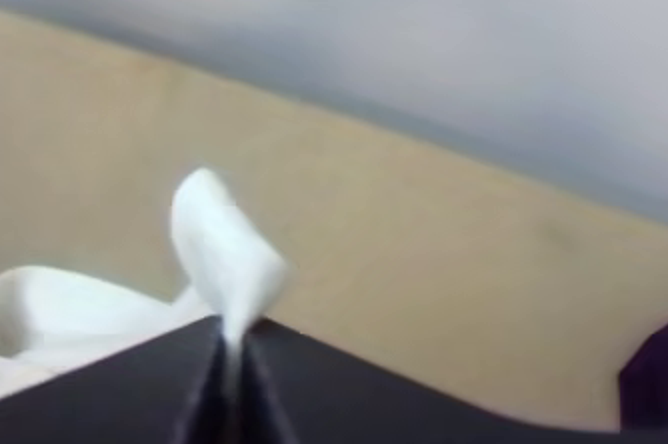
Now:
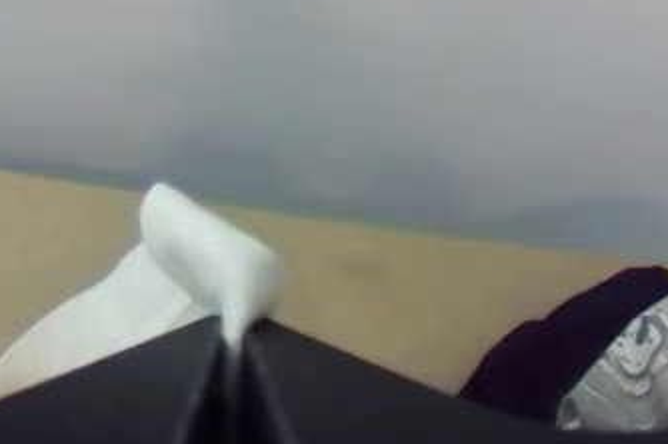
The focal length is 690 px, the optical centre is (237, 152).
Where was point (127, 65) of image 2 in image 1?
out of view
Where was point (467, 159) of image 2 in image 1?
[652, 141]
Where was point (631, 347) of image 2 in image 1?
out of view
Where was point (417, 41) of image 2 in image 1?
[645, 31]
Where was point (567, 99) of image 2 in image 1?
out of view
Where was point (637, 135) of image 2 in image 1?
out of view
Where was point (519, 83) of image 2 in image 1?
out of view
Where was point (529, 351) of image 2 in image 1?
out of view
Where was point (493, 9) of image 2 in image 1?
out of view
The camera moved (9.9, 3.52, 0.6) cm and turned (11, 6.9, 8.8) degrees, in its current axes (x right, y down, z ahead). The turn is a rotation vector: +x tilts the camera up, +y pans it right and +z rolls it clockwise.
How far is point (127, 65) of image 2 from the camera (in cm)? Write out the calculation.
Same point in image 1: out of view, so can't triangulate
Estimated depth ≈ 47.1 cm
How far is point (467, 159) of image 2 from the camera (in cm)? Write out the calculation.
Same point in image 1: (652, 141)
Lens distortion: too large to triangulate
Estimated depth ≈ 50.5 cm
